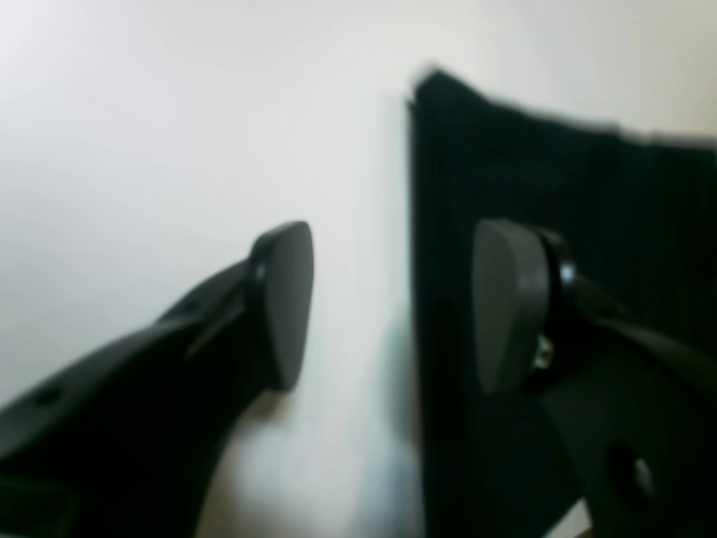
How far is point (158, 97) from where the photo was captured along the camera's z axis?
4.82 inches

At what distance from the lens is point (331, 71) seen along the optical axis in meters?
0.148

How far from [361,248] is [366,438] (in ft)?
0.224

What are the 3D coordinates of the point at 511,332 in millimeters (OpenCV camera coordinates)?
(32, 13, 82)

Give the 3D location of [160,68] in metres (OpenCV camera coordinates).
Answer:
(-0.057, -0.058, 0.123)

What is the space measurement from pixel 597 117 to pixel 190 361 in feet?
0.823

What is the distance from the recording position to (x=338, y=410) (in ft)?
0.461

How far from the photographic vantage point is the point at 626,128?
0.239m

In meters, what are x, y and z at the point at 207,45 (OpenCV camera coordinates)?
(-0.046, -0.068, 0.129)

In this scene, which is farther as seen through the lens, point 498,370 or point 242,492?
point 242,492

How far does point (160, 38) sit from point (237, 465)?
12.8 cm

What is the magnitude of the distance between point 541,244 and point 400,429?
9.7 centimetres

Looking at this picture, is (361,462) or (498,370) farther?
(361,462)

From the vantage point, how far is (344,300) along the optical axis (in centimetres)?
14.4

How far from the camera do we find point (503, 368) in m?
0.088

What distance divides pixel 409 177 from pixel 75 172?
105 mm

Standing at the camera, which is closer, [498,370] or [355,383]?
[498,370]

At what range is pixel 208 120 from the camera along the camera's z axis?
0.128 metres

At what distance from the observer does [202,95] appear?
0.419 ft

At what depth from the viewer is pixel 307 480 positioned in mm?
134

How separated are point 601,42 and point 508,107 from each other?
107mm
